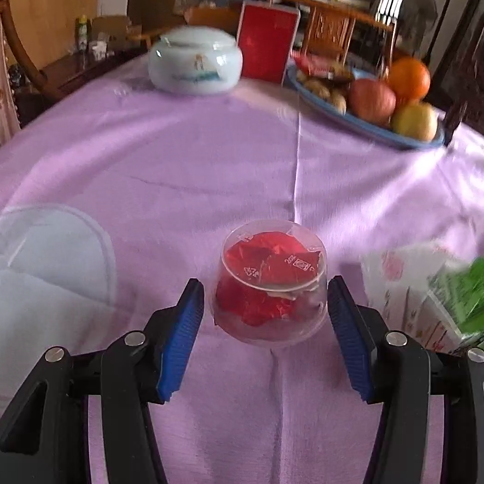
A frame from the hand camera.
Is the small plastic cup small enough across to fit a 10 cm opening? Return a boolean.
True

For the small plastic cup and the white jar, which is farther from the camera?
The white jar.

